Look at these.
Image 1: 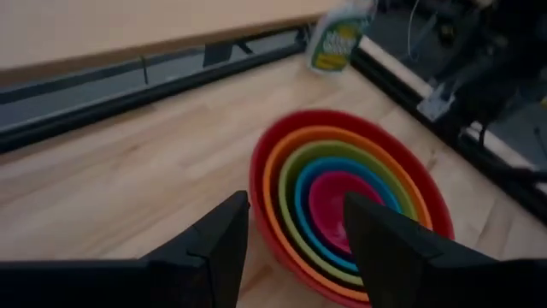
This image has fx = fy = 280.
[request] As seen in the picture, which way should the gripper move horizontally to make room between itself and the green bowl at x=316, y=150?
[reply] left
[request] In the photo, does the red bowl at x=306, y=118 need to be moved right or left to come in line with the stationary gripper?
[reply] left
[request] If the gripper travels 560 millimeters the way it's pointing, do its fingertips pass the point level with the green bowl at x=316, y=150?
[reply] yes
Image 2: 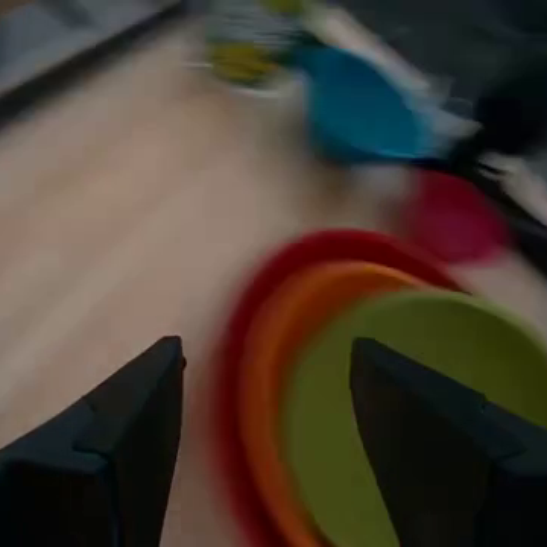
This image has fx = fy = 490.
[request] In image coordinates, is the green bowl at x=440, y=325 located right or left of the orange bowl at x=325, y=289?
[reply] right
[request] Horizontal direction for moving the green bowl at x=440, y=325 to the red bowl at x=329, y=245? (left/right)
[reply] left
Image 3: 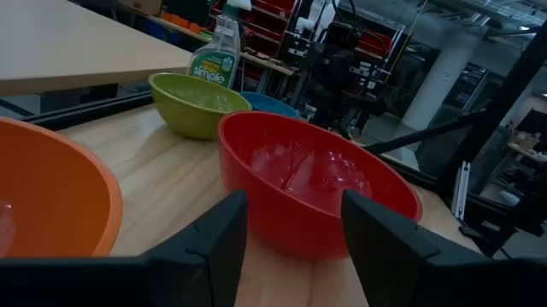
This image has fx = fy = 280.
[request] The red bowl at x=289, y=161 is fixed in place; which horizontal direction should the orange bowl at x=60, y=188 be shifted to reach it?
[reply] right
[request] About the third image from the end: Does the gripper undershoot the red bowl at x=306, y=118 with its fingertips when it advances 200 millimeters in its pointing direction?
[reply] yes
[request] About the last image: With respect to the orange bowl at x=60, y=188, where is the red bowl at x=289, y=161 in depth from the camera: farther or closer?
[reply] farther
